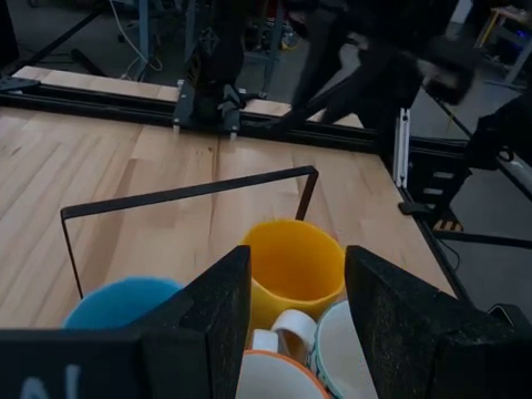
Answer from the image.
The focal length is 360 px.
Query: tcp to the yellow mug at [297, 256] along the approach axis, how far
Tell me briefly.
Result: Roughly 19.4 cm.
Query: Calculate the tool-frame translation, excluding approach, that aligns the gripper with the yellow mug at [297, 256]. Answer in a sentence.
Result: It's 1.2 cm to the right and 10.2 cm down in the gripper's frame.
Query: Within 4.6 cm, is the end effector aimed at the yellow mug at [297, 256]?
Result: nope
